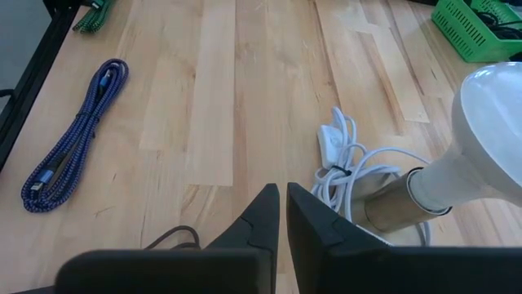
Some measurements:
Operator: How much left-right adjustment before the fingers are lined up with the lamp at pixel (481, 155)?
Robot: Right 9.5 centimetres
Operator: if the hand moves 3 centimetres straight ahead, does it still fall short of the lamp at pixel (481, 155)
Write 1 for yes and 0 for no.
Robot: 0
